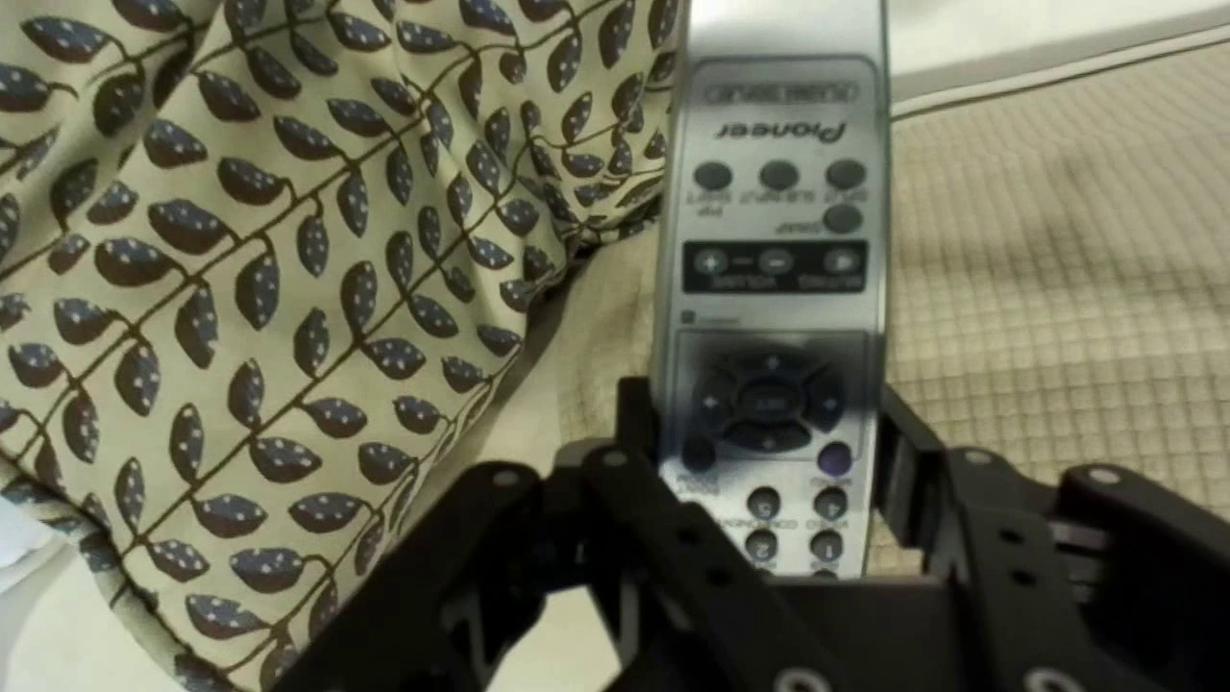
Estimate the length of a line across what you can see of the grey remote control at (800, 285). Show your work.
Physical size ≈ 4.5 cm
Edges: (657, 279), (885, 290)
Size in the image = √((885 - 657)² + (290 - 279)²) = 228 px
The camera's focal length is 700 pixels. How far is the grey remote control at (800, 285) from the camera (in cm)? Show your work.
Distance = focal length · physical size / size in the image = 700 · 4.5 / 228 = 13.8 cm
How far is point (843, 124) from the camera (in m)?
0.137
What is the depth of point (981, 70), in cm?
33.7
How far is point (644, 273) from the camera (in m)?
0.280
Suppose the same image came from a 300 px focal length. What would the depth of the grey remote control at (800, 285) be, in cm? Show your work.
Distance = focal length · physical size / size in the image = 300 · 4.5 / 228 = 5.9 cm
